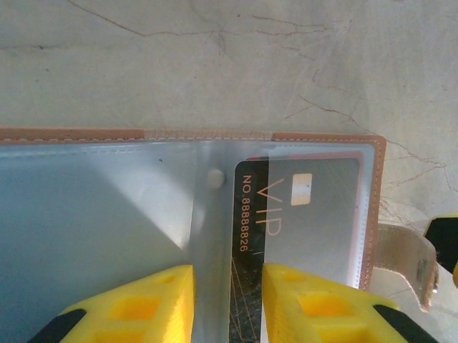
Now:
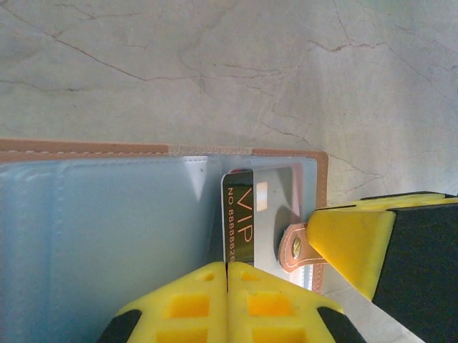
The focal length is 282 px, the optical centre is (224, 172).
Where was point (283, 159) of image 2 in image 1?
[324, 144]
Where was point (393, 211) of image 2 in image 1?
moved
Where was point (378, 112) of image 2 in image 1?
[447, 84]
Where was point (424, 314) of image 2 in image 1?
out of view
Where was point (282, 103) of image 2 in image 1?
[326, 70]
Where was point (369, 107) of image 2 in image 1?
[437, 77]
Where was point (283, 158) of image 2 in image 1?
[325, 143]
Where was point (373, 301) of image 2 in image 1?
moved
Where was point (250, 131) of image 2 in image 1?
[282, 106]
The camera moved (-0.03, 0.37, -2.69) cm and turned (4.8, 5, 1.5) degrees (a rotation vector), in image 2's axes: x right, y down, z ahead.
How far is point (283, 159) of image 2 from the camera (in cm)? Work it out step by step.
Match in image 1: (324, 144)
Lens distortion: small
Without the rotation = (324, 144) rotated by (-4.8, -5, -1.5) degrees = (296, 166)
Disparity in x = 296 - 283 = 13 px
Pixels from centre = 296 - 224 = 72 px
Depth = (focal length * move right - pixels from centre * move ahead) / disparity = (282 * (-0.03) - 72 * (-2.69)) / 13 = (-8.46 - (-193.68)) / 13 = 185.22 / 13 = 14.2 cm
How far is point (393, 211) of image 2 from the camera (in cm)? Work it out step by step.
Match in image 1: it moved, so can't triangulate
Depth ≈ 10.0 cm
